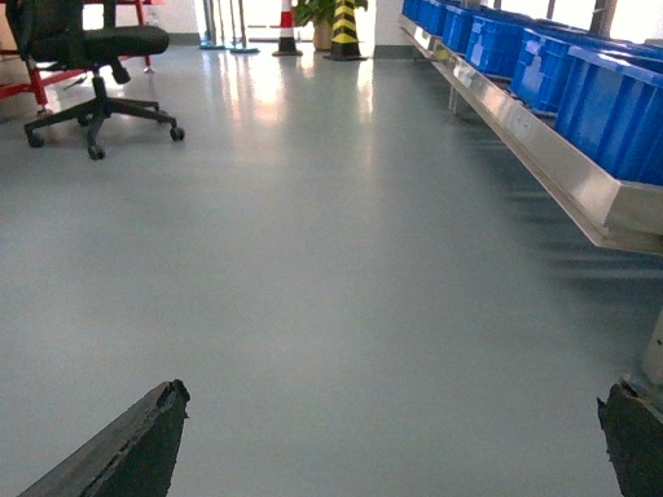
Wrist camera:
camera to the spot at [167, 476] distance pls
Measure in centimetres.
9.3 cm.
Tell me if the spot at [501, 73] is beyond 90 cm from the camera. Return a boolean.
True
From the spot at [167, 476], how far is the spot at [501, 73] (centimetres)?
171.3 cm.
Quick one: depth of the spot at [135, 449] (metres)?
0.082 m.
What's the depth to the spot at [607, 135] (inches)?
34.3 in.
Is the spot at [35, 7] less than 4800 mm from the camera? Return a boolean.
True
